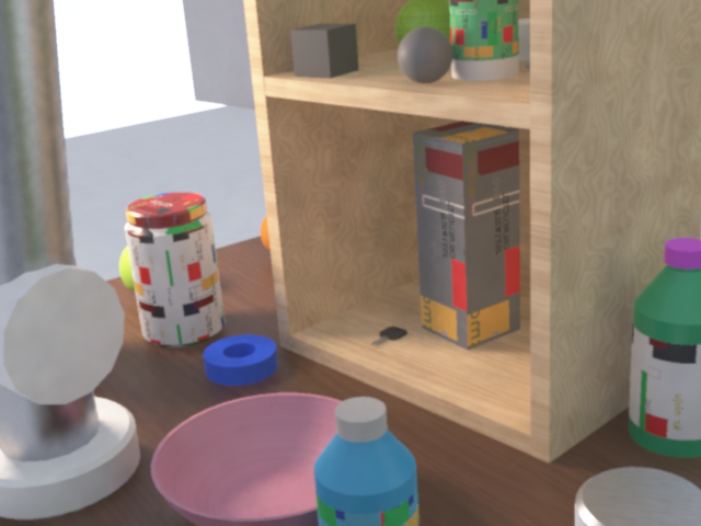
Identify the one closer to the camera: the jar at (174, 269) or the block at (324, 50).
The block.
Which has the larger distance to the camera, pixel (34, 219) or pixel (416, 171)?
Pixel (416, 171).
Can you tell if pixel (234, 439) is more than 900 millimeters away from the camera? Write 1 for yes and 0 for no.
0
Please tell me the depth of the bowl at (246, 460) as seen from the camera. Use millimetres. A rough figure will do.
About 707 millimeters.
